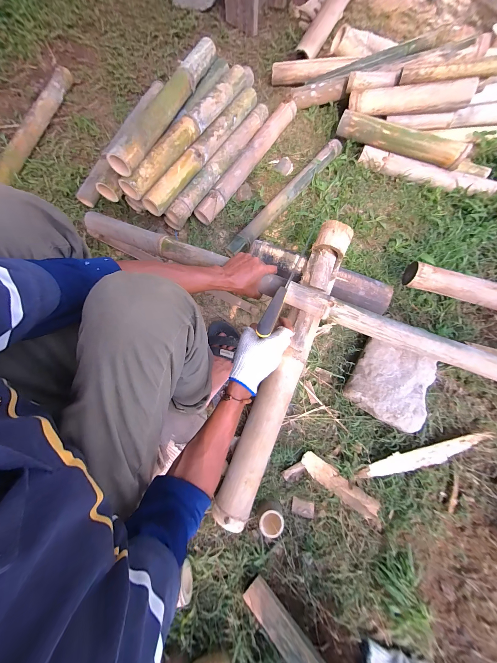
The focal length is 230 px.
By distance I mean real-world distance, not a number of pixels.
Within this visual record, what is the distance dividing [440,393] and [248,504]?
585 mm

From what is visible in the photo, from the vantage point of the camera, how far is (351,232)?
638 mm

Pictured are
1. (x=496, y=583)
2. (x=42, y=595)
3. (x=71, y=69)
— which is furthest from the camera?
(x=71, y=69)

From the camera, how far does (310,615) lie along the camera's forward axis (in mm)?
525

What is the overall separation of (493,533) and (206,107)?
1.34m

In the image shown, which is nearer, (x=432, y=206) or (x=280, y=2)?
(x=432, y=206)

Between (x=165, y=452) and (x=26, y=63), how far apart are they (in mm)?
1680

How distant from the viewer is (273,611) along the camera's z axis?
0.51m

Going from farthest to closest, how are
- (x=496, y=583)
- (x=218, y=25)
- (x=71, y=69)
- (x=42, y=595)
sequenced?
(x=218, y=25) > (x=71, y=69) > (x=496, y=583) > (x=42, y=595)

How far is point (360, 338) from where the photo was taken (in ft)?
2.36

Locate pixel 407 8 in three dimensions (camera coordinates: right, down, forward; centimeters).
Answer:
(82.2, -167.0, 119.5)

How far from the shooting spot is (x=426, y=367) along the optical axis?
0.61 metres

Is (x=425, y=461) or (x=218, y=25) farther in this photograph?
(x=218, y=25)

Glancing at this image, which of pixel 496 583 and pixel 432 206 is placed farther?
pixel 432 206

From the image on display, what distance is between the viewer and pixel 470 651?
17.79 inches

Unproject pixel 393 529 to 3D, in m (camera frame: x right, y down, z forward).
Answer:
(0.343, 0.468, 0.547)

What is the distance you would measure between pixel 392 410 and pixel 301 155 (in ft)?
3.18

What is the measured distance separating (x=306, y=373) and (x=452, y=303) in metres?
0.52

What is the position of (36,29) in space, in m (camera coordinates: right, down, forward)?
(-0.961, -1.366, 1.046)

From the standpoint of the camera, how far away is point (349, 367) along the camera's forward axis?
2.160 ft

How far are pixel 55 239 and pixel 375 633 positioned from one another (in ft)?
3.14

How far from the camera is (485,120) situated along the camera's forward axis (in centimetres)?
81.5

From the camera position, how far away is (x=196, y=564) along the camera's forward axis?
0.57 m
